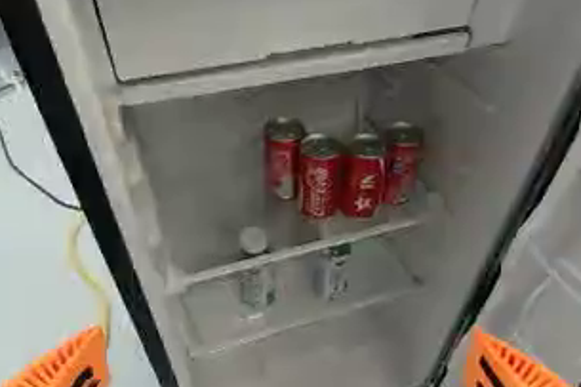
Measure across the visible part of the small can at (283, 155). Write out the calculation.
True size ≈ 10.7 cm
Opposite edges: (283, 119), (283, 199)
Size in pixels = 199 − 119 = 80 px
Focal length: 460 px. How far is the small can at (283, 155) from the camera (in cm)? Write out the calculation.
Depth = focal length × true size / size in pixels = 460 × 10.7 / 80 = 61.5 cm
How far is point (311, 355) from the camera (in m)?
0.893
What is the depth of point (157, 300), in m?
0.443
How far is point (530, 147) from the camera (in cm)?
47.6
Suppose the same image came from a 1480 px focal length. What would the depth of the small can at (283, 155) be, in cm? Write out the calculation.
Depth = focal length × true size / size in pixels = 1480 × 10.7 / 80 = 197.9 cm
